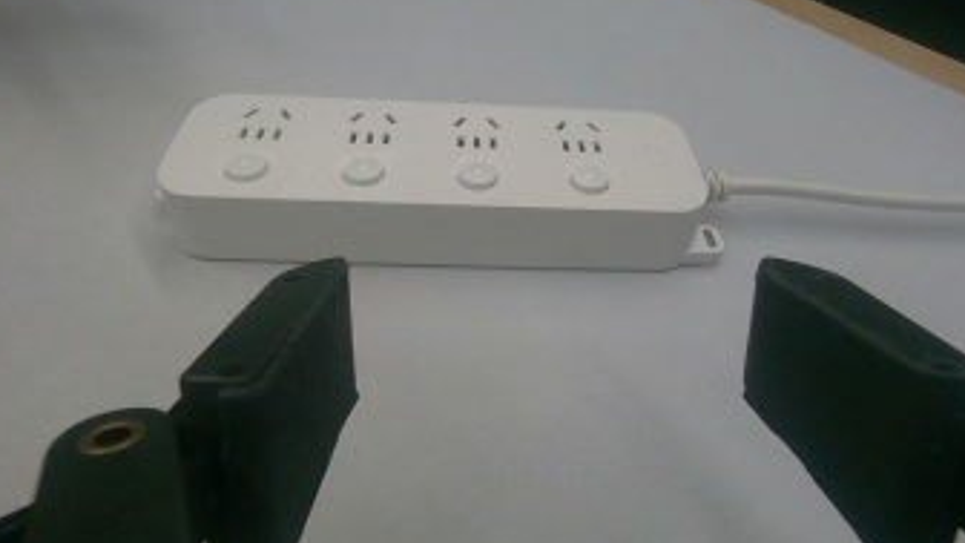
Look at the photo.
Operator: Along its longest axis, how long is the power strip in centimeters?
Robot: ~19.9 centimeters
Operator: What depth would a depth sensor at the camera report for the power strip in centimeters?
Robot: ~22.4 centimeters
